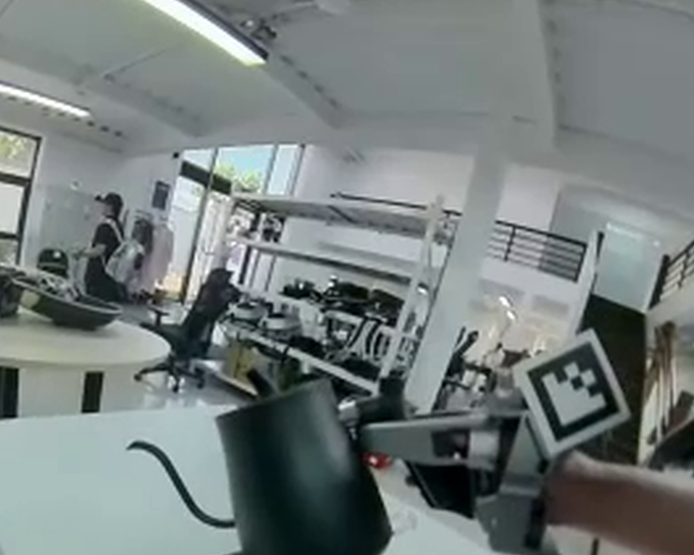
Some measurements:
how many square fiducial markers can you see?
Just one
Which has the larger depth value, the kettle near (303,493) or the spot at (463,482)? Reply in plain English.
I think the spot at (463,482).
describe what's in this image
A gripper with a square black-and-white marker on it is at the handle side of a dark gooseneck kettle, with shelves, an office chair and a person in a cap in the background.
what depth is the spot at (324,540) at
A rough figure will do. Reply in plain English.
Maybe 25 cm.
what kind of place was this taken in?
It's a bright indoor workspace with white walls, big windows and metal shelving.
